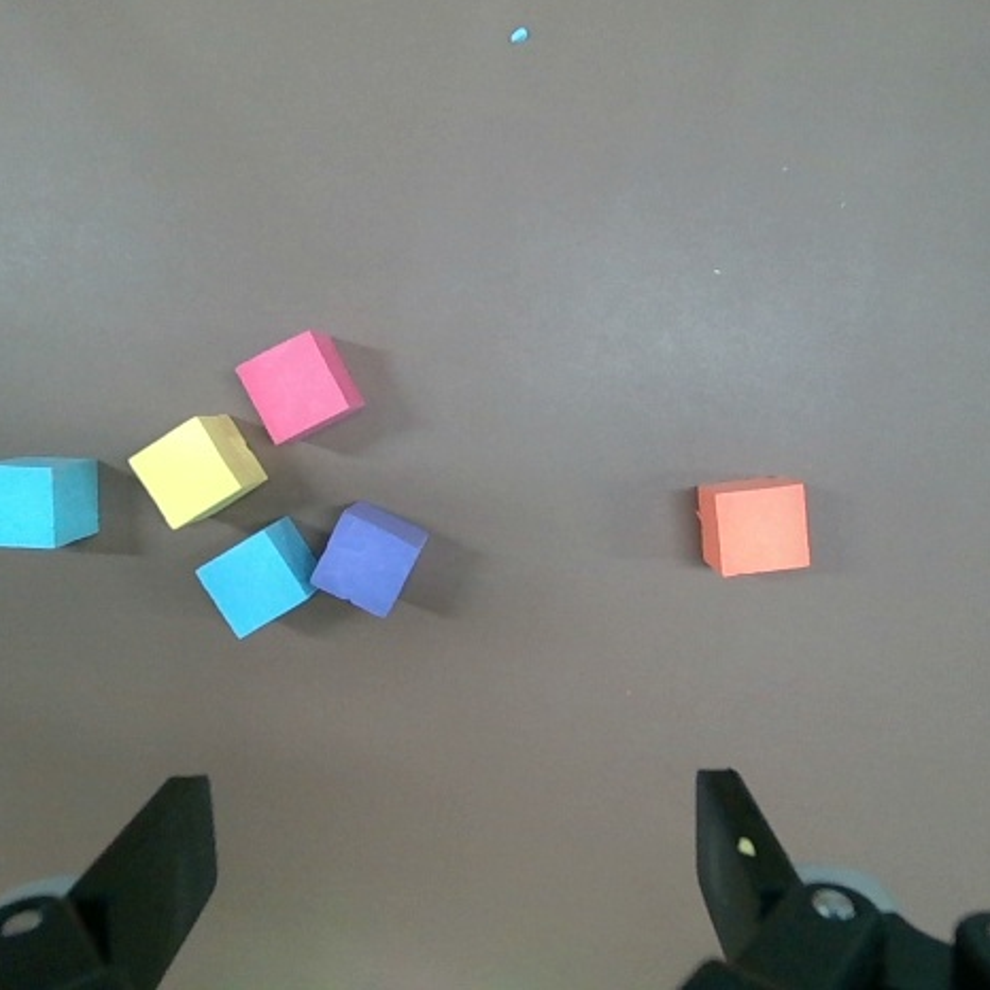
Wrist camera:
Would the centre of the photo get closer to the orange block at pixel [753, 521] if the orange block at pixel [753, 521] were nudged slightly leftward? yes
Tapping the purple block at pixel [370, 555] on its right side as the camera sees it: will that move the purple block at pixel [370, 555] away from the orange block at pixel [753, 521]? yes
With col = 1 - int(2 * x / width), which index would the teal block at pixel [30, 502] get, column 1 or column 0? column 1
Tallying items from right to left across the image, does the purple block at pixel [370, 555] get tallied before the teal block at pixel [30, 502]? yes
